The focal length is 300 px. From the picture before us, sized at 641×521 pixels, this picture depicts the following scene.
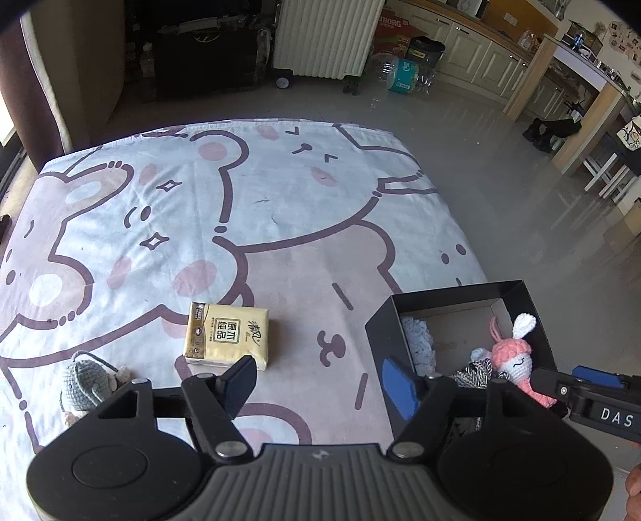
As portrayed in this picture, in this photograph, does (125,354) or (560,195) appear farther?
(560,195)

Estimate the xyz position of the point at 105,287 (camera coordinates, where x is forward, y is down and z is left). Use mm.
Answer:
(272, -5, 239)

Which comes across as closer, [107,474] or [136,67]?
[107,474]

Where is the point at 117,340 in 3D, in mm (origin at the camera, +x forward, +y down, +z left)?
(250, 48, 204)

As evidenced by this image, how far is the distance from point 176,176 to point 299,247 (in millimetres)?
215

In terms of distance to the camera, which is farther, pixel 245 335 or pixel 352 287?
pixel 352 287

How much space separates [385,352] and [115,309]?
280 mm

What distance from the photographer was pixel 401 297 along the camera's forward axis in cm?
25.8

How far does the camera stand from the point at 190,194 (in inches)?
14.03

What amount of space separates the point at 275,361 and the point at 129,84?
1.22 metres

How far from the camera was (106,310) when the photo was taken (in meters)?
0.26

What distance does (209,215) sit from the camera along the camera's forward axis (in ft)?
1.13

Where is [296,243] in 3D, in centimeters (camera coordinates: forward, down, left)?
(34.6, -5.7, 2.7)

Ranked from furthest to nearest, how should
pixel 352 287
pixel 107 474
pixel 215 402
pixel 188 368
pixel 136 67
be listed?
pixel 136 67, pixel 352 287, pixel 188 368, pixel 215 402, pixel 107 474

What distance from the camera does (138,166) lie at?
1.208 feet

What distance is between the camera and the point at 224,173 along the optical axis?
1.275 feet

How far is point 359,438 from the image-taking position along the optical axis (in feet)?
0.83

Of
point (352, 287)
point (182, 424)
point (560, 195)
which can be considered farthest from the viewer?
point (560, 195)

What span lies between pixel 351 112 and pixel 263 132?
0.62m

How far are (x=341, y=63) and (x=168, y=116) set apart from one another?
647 millimetres

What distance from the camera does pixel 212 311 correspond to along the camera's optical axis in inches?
10.22

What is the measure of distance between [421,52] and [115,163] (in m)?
1.47

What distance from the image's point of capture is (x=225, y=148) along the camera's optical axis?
41.4 centimetres
